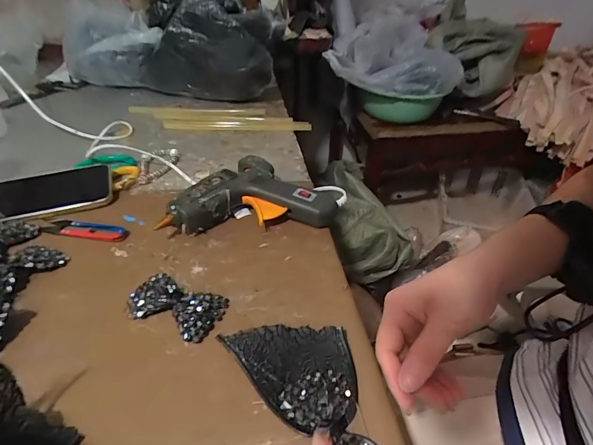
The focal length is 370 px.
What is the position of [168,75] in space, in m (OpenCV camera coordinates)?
(-0.271, -0.312, 0.793)

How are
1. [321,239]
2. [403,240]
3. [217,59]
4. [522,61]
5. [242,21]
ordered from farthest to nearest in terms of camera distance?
[522,61]
[403,240]
[242,21]
[217,59]
[321,239]

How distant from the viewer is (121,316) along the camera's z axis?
14.24 inches

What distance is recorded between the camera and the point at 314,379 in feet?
0.993

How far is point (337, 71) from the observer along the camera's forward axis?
103.0 cm

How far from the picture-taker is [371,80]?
3.429ft

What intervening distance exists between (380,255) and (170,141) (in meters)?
0.691

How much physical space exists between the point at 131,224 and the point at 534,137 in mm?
1295

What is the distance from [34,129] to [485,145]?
136.0 centimetres

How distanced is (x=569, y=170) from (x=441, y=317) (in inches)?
54.96

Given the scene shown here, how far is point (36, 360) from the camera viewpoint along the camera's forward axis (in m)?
0.325

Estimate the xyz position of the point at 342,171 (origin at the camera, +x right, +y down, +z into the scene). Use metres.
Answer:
(0.161, -0.176, 1.302)

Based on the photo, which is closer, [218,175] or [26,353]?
[26,353]

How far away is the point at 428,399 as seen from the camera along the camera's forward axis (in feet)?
0.957

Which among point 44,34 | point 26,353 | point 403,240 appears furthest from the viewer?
point 403,240

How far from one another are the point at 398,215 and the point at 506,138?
485 millimetres

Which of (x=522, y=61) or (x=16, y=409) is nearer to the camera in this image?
(x=16, y=409)

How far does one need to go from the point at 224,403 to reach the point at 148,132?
0.543 meters

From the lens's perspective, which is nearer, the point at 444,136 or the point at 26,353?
the point at 26,353

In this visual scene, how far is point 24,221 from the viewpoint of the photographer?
1.539ft

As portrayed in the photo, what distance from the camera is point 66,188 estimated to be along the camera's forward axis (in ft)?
1.705

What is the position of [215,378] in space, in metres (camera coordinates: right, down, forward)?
(-0.067, 0.130, 0.311)

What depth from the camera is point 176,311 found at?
0.354 meters
